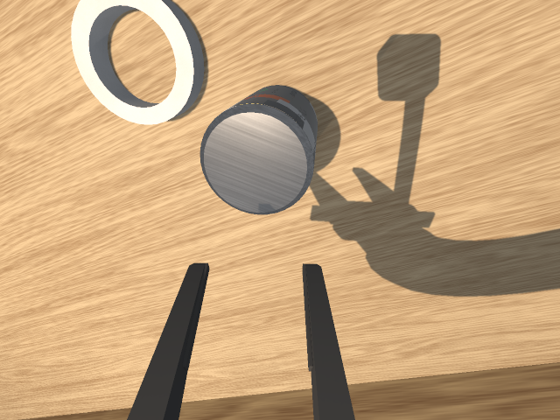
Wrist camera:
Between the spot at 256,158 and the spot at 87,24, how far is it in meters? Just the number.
0.193
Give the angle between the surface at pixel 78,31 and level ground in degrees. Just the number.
0
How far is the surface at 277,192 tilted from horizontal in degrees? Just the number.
0
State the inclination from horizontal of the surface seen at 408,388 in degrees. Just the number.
90
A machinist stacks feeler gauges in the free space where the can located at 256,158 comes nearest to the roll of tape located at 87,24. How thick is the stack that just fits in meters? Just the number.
0.043
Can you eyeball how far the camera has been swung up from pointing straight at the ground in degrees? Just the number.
30
